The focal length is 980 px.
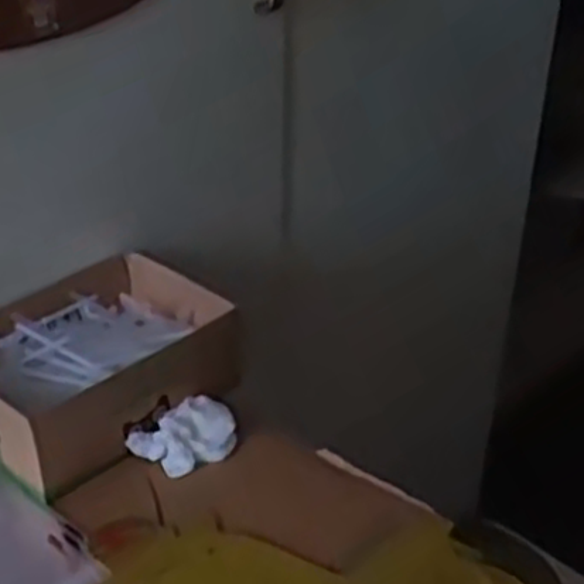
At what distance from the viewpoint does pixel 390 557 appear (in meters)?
0.591

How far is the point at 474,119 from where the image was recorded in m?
1.396

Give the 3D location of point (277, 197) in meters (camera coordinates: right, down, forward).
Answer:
(-0.013, -0.087, 0.906)

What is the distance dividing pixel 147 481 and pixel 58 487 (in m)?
0.060

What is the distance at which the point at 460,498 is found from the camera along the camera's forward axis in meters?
1.559

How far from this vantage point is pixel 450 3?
54.24 inches

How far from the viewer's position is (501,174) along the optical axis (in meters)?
1.390

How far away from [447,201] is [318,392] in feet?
1.291

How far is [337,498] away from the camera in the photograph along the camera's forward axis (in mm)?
640

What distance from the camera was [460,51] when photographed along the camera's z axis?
1.391 metres

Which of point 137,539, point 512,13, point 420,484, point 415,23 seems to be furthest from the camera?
point 420,484

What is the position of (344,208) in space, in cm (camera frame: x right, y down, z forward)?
(8.3, -13.3, 156.6)

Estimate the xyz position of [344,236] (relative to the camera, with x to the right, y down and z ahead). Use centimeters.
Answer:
(8.4, -8.8, 157.8)

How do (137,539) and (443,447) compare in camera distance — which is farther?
(443,447)

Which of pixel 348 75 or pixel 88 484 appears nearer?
pixel 88 484

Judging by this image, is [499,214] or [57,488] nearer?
[57,488]

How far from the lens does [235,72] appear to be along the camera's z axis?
31.81 inches

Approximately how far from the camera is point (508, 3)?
4.270 ft

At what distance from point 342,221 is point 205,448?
94.4 centimetres

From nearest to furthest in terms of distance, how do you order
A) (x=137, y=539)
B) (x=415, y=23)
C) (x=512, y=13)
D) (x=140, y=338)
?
(x=137, y=539), (x=140, y=338), (x=512, y=13), (x=415, y=23)

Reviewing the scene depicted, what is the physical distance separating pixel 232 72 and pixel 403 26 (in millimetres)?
698

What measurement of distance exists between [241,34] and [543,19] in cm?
59.8

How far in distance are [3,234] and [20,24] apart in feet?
0.609
